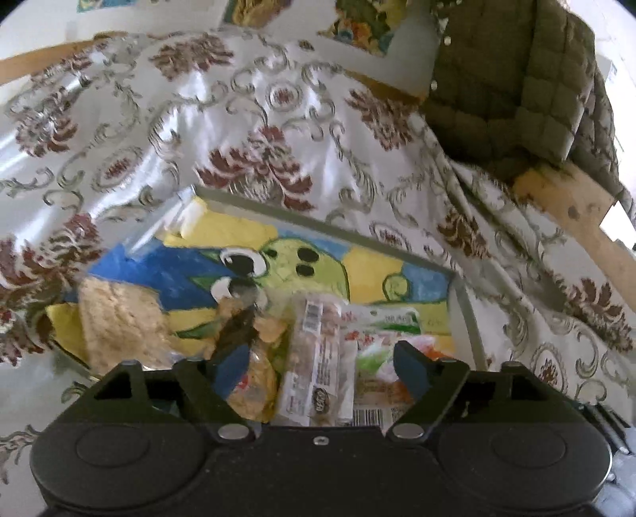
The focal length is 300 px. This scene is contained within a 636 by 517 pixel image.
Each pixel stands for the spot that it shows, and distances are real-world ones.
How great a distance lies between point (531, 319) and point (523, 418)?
1.112 feet

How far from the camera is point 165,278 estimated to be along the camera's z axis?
10.00 inches

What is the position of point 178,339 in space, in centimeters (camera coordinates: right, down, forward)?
(-11.5, 5.2, 21.5)

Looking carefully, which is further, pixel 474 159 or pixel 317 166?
pixel 474 159

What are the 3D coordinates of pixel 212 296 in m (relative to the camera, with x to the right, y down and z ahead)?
(-0.101, 0.019, 0.260)

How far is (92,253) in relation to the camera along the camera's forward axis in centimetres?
20.7

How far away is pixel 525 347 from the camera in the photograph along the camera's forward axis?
306 millimetres

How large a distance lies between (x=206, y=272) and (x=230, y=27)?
82.5cm

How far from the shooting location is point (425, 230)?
1.542 ft

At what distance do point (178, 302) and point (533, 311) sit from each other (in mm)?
407

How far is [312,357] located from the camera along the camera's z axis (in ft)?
0.68

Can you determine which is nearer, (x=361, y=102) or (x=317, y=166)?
(x=317, y=166)

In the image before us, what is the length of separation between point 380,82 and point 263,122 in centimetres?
60.7

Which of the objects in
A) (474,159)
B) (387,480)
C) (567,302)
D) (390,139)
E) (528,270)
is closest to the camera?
(387,480)

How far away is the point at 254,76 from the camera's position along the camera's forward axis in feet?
1.36

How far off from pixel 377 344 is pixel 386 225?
0.24 metres

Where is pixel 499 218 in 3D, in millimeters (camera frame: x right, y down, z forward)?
(319, -102, 462)

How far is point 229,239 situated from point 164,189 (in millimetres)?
112

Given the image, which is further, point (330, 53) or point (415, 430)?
point (330, 53)

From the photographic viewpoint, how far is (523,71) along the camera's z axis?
43.3 cm

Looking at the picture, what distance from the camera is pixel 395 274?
1.148ft

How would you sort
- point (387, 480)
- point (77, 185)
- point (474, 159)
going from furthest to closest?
point (474, 159), point (77, 185), point (387, 480)

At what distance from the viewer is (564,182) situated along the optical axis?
17.45 inches
